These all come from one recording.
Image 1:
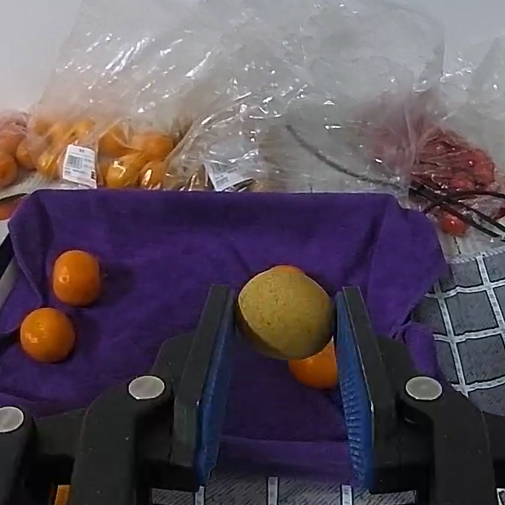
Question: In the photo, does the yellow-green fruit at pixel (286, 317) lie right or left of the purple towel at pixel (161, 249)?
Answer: Right.

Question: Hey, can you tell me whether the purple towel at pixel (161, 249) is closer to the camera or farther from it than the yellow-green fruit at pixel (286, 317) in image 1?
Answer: Farther.

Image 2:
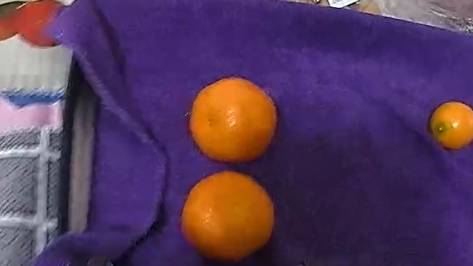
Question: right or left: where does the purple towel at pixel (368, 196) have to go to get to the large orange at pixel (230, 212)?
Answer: Left.

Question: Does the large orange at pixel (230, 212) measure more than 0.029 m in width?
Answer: Yes.

